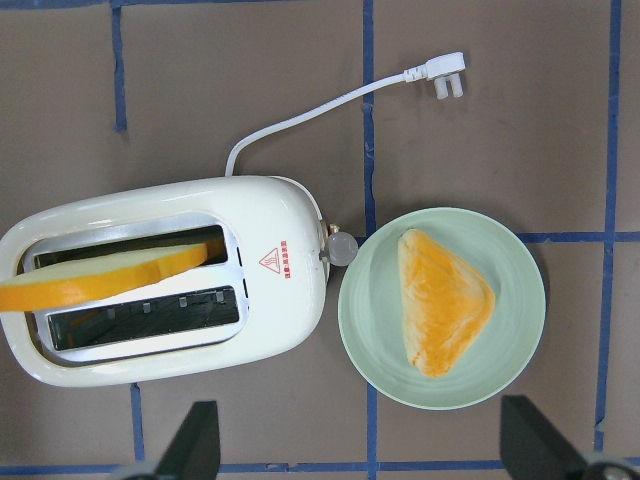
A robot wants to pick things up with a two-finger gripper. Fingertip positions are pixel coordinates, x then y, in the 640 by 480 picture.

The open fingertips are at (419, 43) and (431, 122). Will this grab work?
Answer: Yes

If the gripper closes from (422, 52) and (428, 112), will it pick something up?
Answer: Yes

